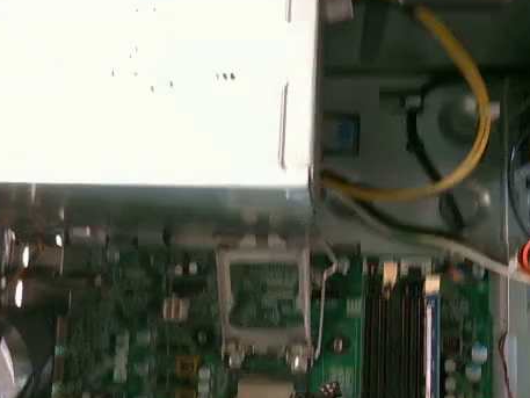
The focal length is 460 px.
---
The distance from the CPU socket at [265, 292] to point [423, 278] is 8.5 cm.
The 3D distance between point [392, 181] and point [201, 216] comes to 13.0 cm.
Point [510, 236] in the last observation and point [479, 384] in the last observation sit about 8.2 cm from each other.
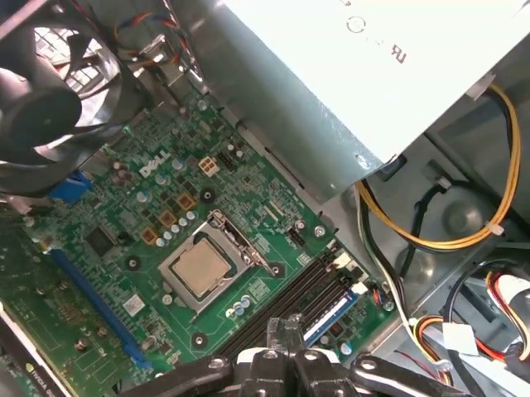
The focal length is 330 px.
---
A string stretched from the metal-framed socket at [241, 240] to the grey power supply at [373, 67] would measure 16.2 cm.
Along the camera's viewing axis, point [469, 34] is 10.7 cm out.
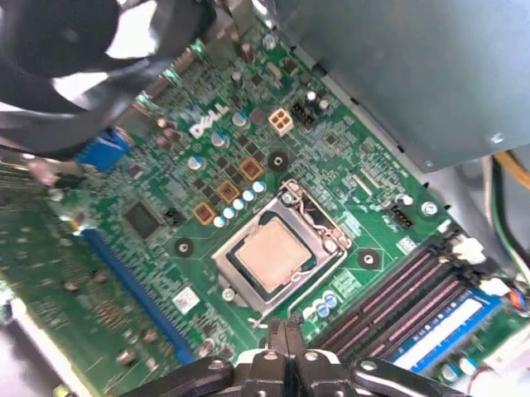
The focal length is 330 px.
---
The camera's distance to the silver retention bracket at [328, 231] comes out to 18.3 cm.
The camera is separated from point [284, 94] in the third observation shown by 19.0 cm.
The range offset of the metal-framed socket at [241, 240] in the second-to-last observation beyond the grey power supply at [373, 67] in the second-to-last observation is 13.5 cm.
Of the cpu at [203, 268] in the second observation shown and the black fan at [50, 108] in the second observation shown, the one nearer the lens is the black fan.
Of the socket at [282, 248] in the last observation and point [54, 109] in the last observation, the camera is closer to point [54, 109] in the last observation.
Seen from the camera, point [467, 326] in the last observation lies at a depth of 15.0 cm.
